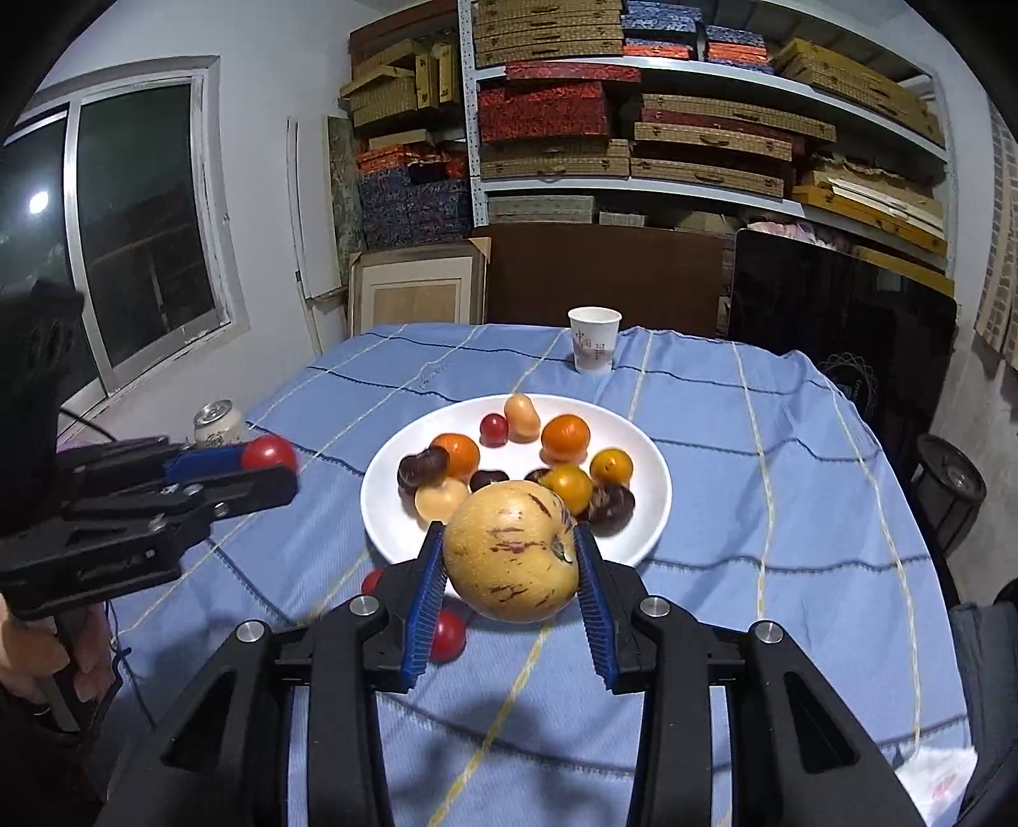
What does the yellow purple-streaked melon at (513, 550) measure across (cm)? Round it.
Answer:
4 cm
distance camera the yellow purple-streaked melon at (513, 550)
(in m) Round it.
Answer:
0.10 m
